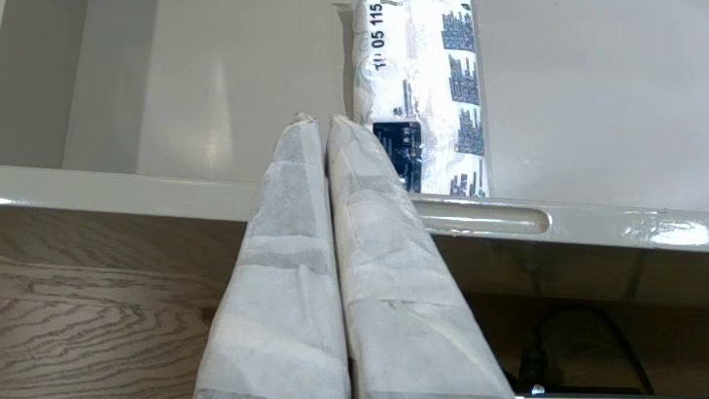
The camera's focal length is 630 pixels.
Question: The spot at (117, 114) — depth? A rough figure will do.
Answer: 0.51 m

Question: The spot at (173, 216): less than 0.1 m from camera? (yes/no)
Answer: no

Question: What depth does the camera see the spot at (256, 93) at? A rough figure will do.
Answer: 0.53 m

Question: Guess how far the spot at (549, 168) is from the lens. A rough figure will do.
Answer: 0.55 m

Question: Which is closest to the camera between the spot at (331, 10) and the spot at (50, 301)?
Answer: the spot at (331, 10)

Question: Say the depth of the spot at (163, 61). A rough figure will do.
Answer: 0.53 m

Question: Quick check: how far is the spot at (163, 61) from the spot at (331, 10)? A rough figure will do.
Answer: 0.16 m

